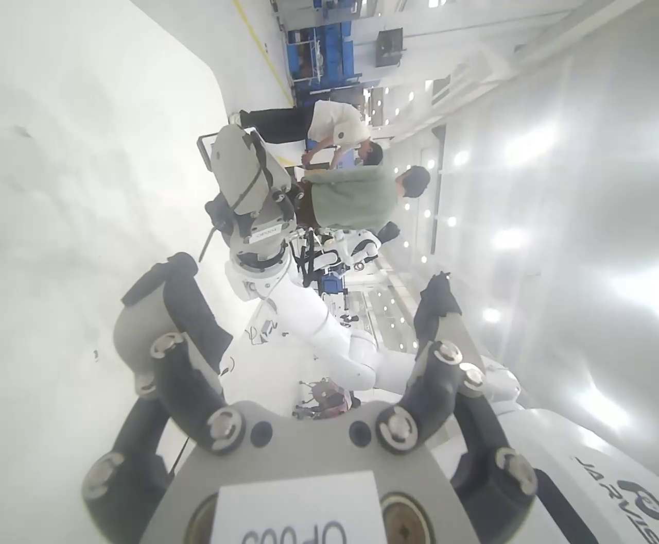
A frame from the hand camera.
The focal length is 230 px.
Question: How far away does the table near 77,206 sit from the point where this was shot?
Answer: 0.231 metres

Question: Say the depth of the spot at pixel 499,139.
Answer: 3.948 metres

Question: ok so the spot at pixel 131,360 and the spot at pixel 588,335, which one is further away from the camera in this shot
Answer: the spot at pixel 588,335

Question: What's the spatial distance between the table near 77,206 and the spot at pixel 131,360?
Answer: 0.252 metres

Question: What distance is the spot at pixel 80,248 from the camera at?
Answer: 0.231 metres

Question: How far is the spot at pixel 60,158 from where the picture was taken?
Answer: 0.220 metres

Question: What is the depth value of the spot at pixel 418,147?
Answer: 5.811 metres

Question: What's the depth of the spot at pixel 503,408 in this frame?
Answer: 0.420 metres

